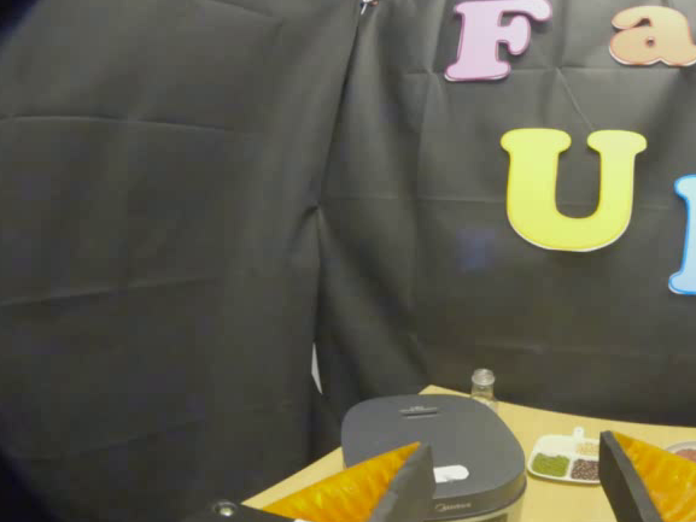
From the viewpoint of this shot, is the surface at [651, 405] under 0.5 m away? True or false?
false

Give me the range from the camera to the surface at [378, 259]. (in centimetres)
Maybe 112.3 cm.

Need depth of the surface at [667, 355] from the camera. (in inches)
Approximately 26.0 in.

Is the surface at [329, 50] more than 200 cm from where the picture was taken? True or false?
false

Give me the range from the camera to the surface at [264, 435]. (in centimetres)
Somewhere near 106.4 cm.

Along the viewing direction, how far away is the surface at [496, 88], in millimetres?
It's 916 mm away.

